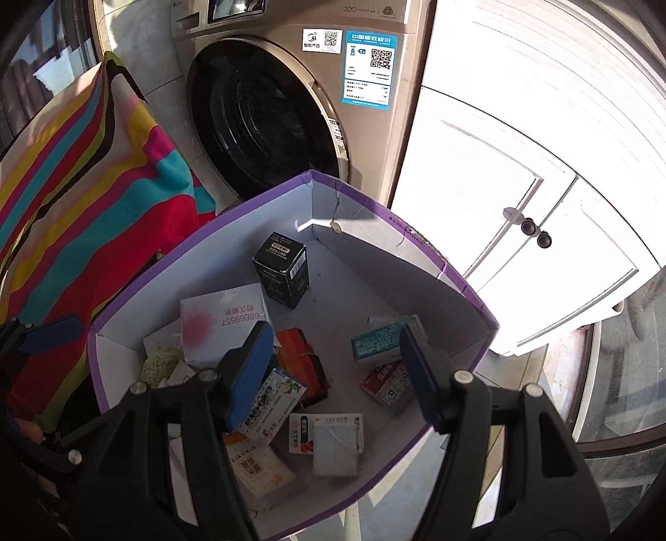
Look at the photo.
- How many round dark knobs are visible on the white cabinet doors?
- Two knobs
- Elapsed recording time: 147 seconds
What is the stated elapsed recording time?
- 147 seconds
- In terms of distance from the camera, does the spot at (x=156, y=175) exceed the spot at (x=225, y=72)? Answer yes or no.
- No.
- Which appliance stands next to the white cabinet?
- A front-loading washing machine
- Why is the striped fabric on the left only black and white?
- It is not; it is multicoloured.
